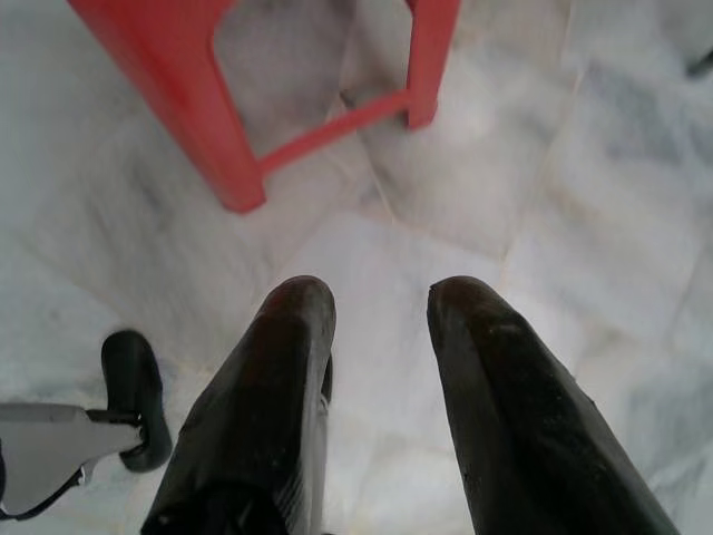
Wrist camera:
- Is the spot at pixel (x=175, y=20) nearer to the point the photo was taken from than the spot at pixel (x=349, y=397)?
- yep
- does the spot at pixel (x=157, y=86) sit closer to the lens than the spot at pixel (x=164, y=410) does
- yep
- I need to know: is the spot at pixel (x=422, y=219) over 60 in from the camera?
- nope
- Find the depth of the spot at pixel (x=560, y=217). Measure in inches.
- approximately 26.1 in
- Where along the depth axis is the spot at pixel (x=418, y=281), counting from the camera? Measure in inches.
- approximately 25.6 in
- Kindly provide the distance between the spot at pixel (x=560, y=217) and the spot at pixel (x=418, y=281). Measure in inches.
- approximately 9.3 in
